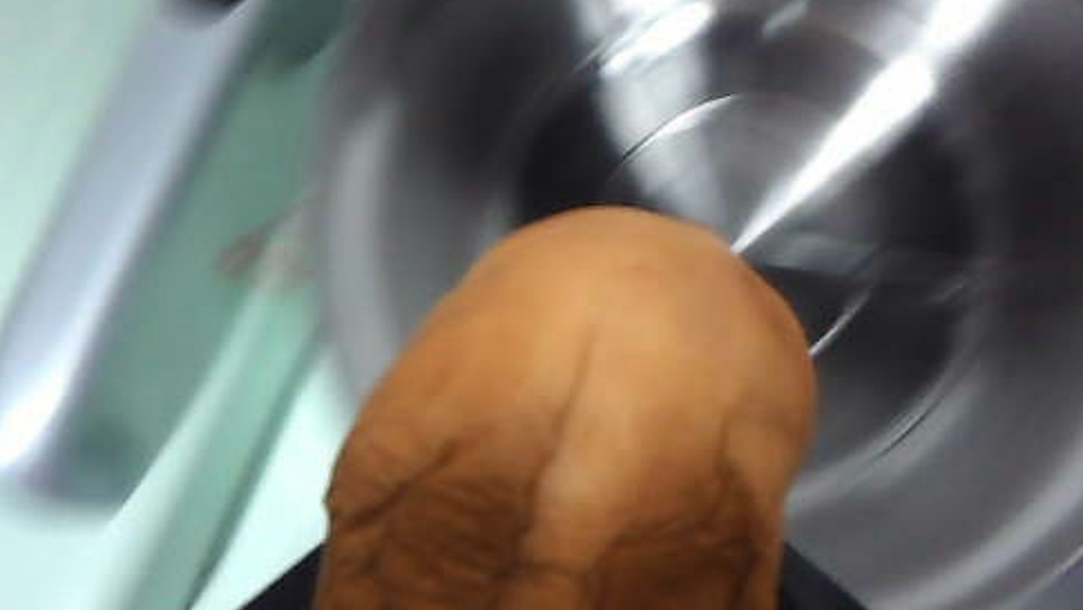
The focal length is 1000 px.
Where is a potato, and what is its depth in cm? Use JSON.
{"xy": [563, 548], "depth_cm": 8.3}
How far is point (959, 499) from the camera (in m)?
0.177
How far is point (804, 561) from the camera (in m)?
0.108
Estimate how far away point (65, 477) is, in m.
0.216
